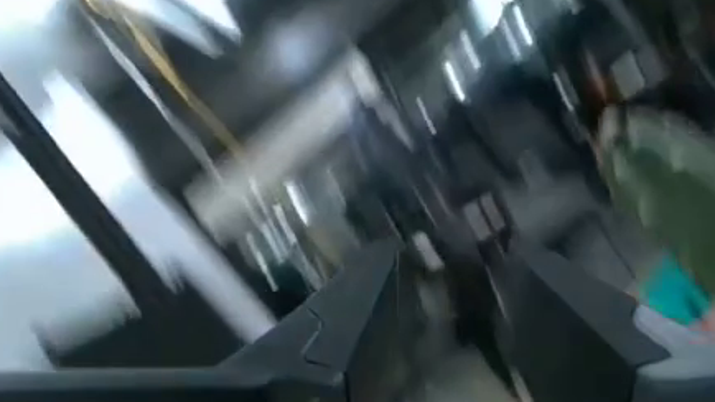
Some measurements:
Operator: Give me the range from the camera to pixel (x=549, y=282). Give it in millimetres. Tell me briefly.
Robot: 82 mm or so.
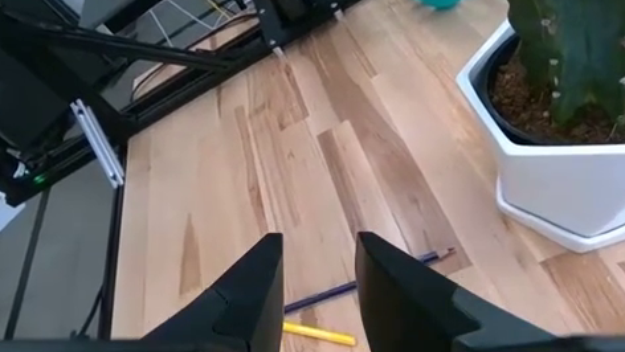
Operator: Give me the range from the camera to pixel (x=611, y=113). Give it in millimetres. Tell me briefly.
Robot: 258 mm or so.
